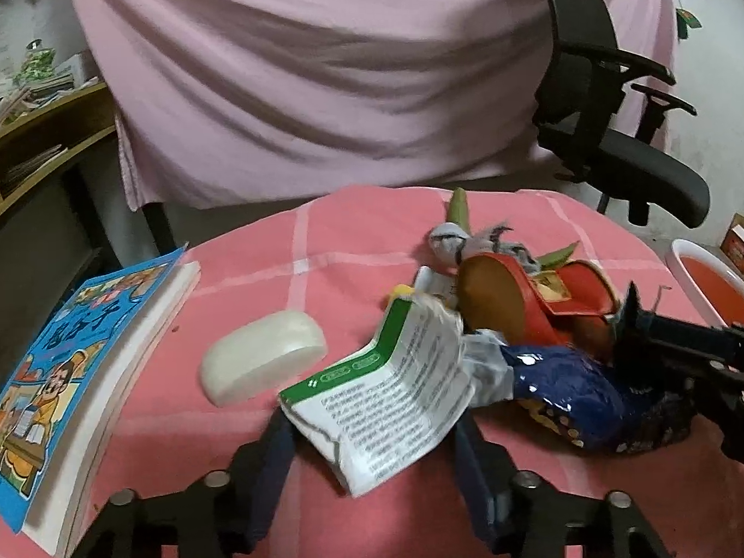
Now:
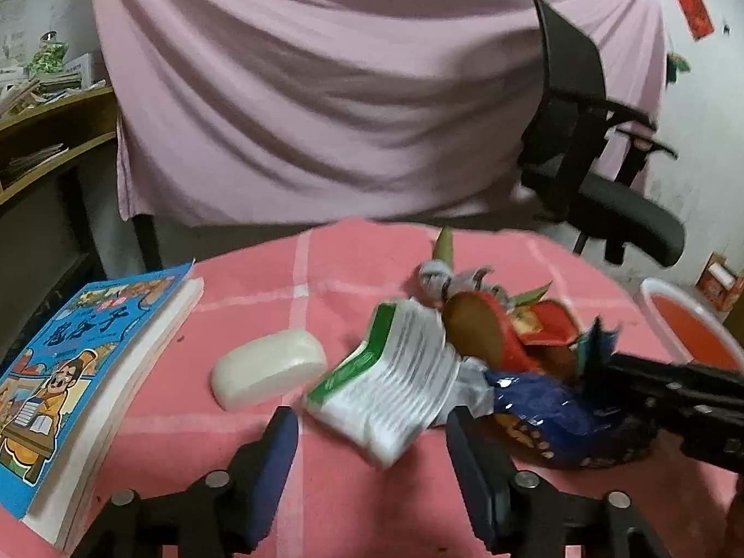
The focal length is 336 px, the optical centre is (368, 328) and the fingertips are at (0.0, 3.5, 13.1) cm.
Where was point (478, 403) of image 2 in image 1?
[497, 385]
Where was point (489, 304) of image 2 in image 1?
[509, 268]
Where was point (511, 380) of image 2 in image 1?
[535, 357]
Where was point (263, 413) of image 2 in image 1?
[257, 407]
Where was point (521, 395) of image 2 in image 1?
[546, 374]
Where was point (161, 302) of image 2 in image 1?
[151, 292]
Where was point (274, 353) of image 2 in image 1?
[265, 339]
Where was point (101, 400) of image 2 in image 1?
[93, 403]
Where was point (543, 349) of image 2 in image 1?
[573, 320]
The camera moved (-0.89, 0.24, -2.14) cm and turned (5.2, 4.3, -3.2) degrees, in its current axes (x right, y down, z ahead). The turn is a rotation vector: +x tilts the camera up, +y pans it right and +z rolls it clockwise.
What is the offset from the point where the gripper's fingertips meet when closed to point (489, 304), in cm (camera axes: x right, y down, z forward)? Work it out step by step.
Match in image 1: (509, 268)
Lens distortion: small
With the camera's turn undone = (509, 268) rotated by (-5.2, -4.3, 3.2) degrees = (481, 307)
Disparity in x = 481 − 489 = -8 px, too small to triangulate
Depth by eye ≈ 14.4 cm
Right of the camera ≈ 5.5 cm
Down from the camera ≈ -1.1 cm
Offset = (right, down, depth) − fingertips = (5.5, -1.1, 14.4) − (0.0, 3.5, 13.1) = (5.5, -4.6, 1.3) cm
Would the fingertips close on that exact spot? no
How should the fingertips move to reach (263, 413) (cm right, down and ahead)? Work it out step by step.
Match in image 1: (257, 407)
Lens distortion: small
With the camera's turn undone = (257, 407) rotated by (-5.2, -4.3, 3.2) degrees = (220, 435)
Disparity in x = 220 − 263 = -43 px
Pixels from centre = 220 − 368 = -148 px
Depth = (focal length × move right − pixels from centre × move ahead) ÷ disparity = (336 × (-0.89) − (-148) × (-2.14)) ÷ (-43) = (-299.04 − 316.72) ÷ (-43) = -615.76 ÷ (-43) = 14.3 cm
Right of the camera ≈ -4.7 cm
Down from the camera ≈ 3.8 cm
Offset = (right, down, depth) − fingertips = (-4.7, 3.8, 14.3) − (0.0, 3.5, 13.1) = (-4.7, 0.3, 1.2) cm
Would the fingertips close on that exact spot? maybe
